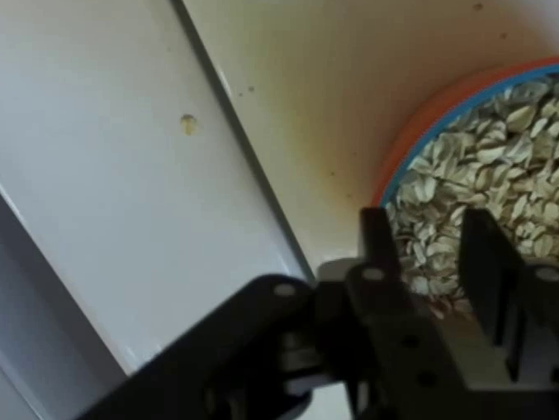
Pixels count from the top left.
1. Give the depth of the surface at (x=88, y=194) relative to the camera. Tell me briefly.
The depth is 22.1 cm.
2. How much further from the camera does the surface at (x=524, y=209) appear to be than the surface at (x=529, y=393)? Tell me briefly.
12.0 cm.
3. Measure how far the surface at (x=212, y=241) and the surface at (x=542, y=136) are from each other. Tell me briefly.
Close to 12.6 cm.
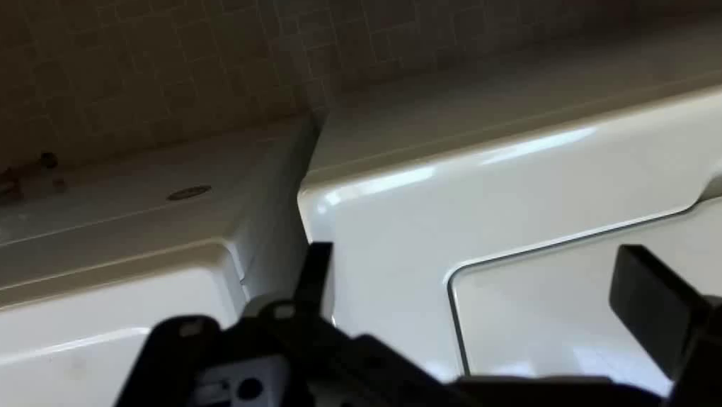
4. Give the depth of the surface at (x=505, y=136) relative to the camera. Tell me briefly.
The depth is 33.9 cm.
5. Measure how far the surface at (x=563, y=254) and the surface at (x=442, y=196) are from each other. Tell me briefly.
Close to 9.6 cm.
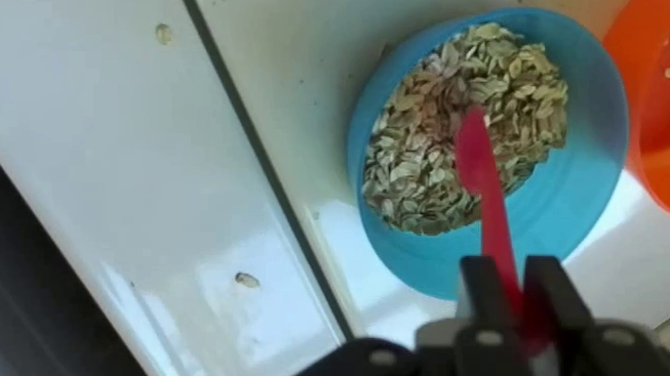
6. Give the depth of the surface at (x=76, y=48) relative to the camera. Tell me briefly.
The depth is 26.3 cm.
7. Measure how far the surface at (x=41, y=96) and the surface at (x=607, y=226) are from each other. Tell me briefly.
Close to 28.1 cm.
